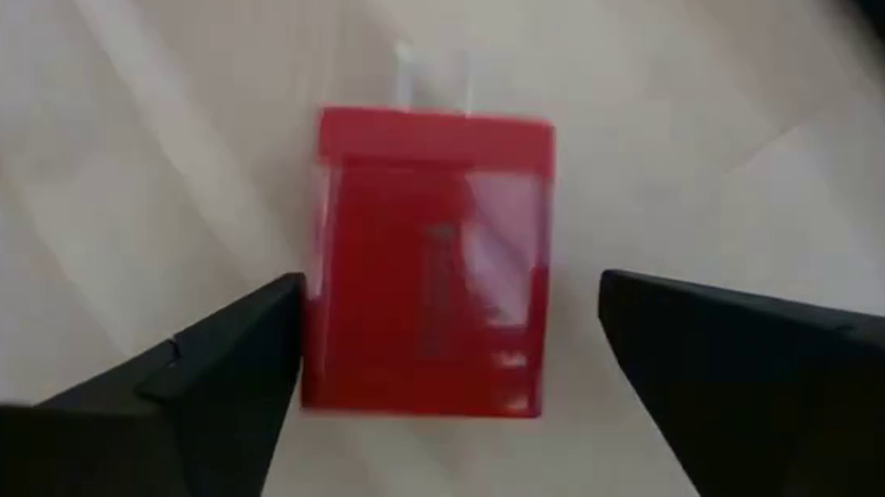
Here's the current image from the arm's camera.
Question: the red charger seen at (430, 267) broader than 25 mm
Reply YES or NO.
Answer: YES

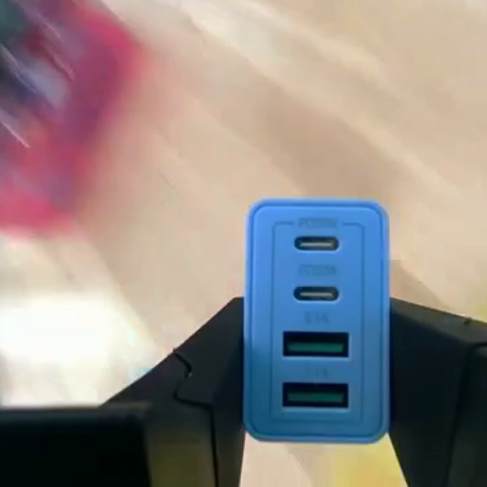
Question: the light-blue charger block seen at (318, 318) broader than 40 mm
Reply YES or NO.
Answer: NO

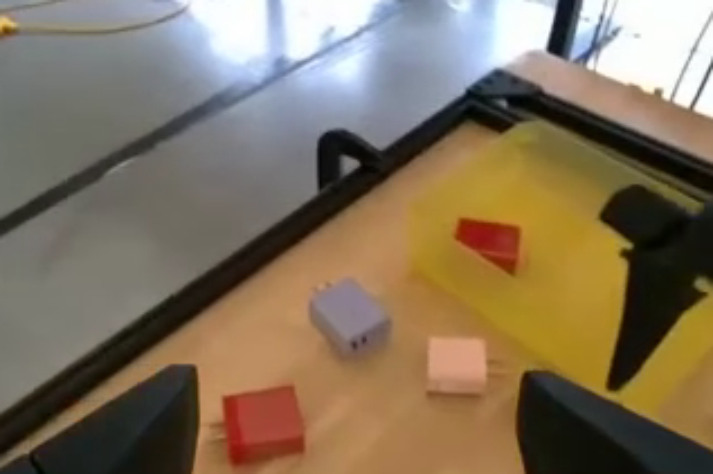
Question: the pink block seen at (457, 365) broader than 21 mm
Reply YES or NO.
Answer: YES

